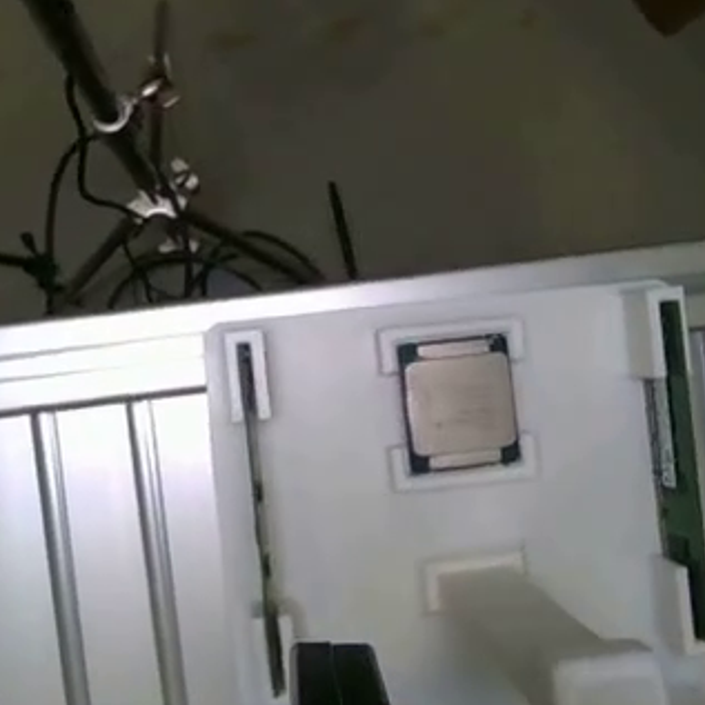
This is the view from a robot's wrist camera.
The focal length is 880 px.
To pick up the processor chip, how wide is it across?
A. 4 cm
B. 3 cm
A
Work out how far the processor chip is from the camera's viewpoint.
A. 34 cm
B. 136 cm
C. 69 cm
A
